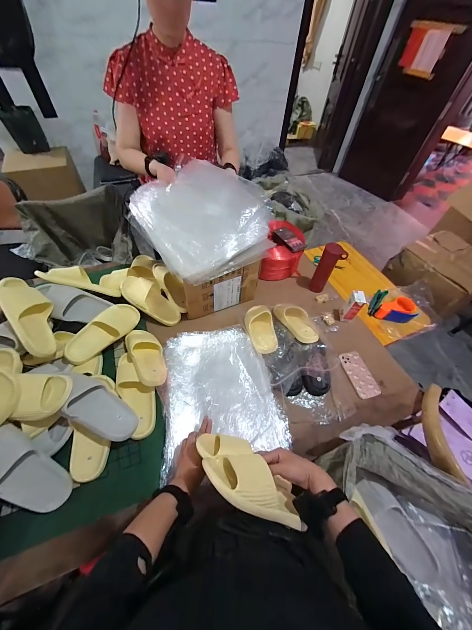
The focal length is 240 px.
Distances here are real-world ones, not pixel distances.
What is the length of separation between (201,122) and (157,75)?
17.7 cm

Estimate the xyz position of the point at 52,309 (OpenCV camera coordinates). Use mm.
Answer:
(-562, -18, 736)

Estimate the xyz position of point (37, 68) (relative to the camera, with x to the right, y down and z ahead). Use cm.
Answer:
(-126.4, -156.5, 153.1)

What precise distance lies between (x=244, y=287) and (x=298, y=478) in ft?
1.965

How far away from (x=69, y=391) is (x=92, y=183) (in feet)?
7.231

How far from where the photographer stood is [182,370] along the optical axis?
76.3 centimetres

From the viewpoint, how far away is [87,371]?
2.360 ft

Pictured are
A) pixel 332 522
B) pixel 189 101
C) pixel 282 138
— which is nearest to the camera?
pixel 332 522

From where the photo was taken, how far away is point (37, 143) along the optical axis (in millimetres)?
1700

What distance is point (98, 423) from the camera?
603 millimetres

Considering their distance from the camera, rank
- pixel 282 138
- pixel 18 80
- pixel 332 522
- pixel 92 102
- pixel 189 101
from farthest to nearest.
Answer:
pixel 282 138 → pixel 92 102 → pixel 18 80 → pixel 189 101 → pixel 332 522

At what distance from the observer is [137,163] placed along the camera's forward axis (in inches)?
36.39

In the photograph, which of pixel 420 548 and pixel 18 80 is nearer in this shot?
pixel 420 548

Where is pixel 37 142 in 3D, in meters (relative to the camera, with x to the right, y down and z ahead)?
(-1.401, -1.218, 1.698)

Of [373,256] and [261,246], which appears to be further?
[373,256]

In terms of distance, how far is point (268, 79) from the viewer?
1.957 metres

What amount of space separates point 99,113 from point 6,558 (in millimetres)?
2522

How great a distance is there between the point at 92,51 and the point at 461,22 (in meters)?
2.445

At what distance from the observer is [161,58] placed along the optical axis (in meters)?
0.759

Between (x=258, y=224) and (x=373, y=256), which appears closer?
(x=258, y=224)

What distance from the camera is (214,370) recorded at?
77.2cm

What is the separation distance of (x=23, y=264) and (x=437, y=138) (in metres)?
3.025

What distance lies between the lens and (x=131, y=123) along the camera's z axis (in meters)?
0.853
